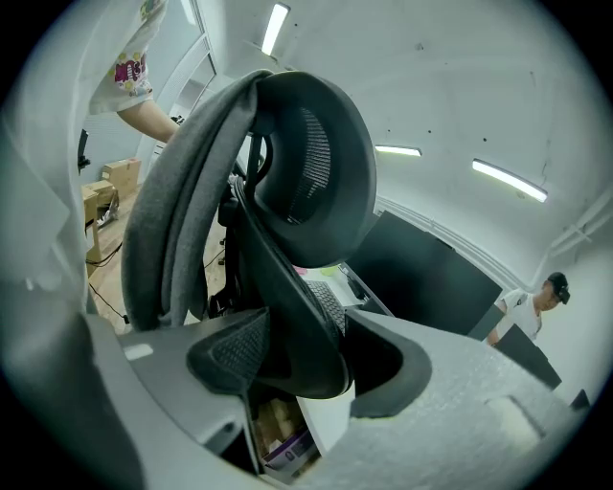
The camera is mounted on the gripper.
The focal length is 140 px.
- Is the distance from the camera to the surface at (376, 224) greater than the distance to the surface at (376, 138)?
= no
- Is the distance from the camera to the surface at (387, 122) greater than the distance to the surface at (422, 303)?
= yes
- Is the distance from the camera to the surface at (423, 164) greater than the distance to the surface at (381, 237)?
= yes
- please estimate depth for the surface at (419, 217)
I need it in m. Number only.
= 2.62
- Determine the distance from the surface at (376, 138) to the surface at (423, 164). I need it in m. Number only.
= 1.29
